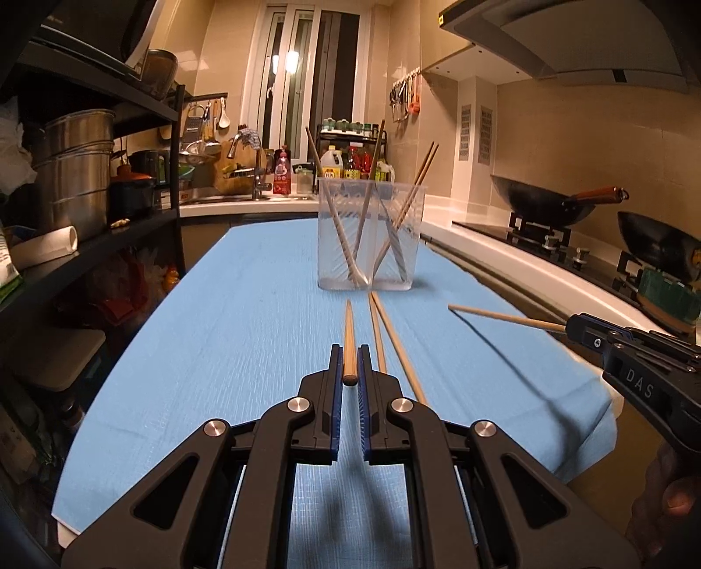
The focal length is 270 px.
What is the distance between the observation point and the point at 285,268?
1.476ft

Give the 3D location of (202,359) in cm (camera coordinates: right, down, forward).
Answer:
(-13.7, 6.9, 21.5)

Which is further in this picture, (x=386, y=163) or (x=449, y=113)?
(x=386, y=163)

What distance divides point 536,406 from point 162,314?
0.412 m

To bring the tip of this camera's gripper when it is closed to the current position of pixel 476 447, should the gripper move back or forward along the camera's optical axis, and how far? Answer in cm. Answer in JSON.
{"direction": "back", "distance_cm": 7.2}

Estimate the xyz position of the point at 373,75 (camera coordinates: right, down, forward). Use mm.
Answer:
(144, -1351, 1344)

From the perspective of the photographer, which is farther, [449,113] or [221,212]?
[449,113]

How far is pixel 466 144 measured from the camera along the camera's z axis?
3.564ft

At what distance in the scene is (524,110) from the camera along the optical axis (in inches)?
32.45

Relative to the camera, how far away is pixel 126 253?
0.605 metres

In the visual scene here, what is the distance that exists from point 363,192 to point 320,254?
10.2cm

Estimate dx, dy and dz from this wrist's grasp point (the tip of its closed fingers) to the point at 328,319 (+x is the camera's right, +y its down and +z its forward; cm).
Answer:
(-2.5, 0.5, 17.4)

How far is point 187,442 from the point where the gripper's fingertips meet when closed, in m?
0.088

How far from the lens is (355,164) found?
4.582 feet

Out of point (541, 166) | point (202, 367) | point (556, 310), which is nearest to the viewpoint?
point (202, 367)

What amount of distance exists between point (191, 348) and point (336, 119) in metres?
1.683

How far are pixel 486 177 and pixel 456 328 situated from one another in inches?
44.58

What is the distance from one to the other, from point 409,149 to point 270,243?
3.166 ft

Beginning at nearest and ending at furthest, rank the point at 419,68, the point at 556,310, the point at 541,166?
the point at 556,310 → the point at 541,166 → the point at 419,68

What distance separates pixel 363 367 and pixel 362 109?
1792mm

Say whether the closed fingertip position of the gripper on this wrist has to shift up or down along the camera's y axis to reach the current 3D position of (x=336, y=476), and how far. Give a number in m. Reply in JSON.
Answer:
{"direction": "down", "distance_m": 0.078}

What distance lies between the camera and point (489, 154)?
42.19 inches

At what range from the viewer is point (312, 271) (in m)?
0.449

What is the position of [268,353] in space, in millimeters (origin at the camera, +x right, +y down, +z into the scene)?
(-76, 64, 237)

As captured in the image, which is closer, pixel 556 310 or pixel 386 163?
pixel 556 310

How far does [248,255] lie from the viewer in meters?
0.503

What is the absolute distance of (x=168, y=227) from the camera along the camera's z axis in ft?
2.822
